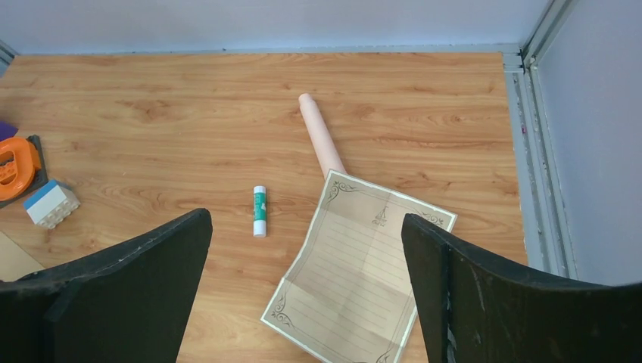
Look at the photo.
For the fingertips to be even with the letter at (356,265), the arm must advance 0.13 meters.
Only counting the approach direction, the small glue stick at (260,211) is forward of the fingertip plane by 0.21 meters.
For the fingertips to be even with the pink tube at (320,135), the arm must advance 0.32 meters.
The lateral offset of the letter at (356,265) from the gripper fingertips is 0.06 meters to the right.
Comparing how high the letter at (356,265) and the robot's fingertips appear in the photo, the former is lower.
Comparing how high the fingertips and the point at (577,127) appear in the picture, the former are lower.
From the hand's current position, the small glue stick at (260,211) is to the left.
